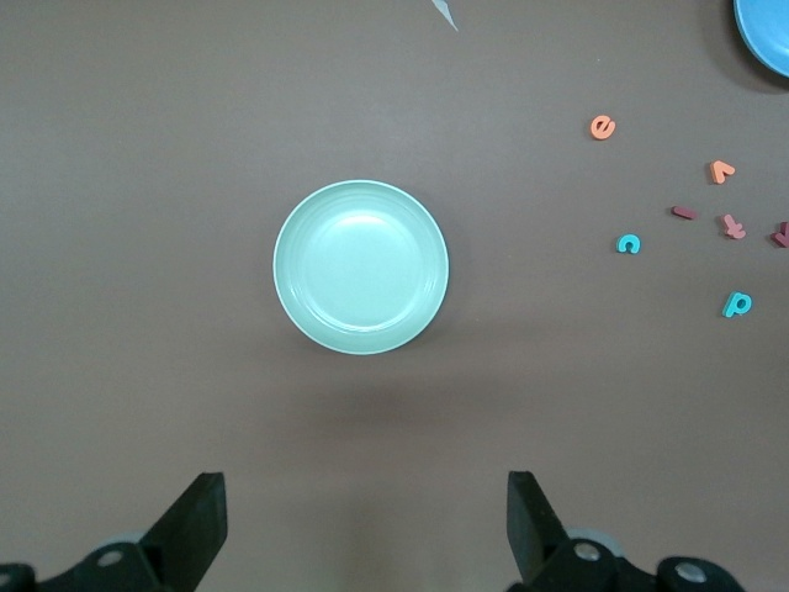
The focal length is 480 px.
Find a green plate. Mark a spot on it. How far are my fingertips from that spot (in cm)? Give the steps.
Where the fingertips would meet: pixel (368, 482), depth ≈ 16.4 cm
Green plate: pixel (360, 252), depth ≈ 55.2 cm
Ahead = object depth - fingertip depth = 55.2 - 16.4 = 38.8 cm
Right of the fingertips ≈ -3.3 cm
Down from the fingertips ≈ -11.9 cm
Straight-line distance = √(ahead² + right² + down²) = √(38.8² + (-3.3)² + (-11.9)²) = 40.7 cm
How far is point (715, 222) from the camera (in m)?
0.551
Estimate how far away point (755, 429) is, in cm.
59.3
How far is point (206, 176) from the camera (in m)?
0.544
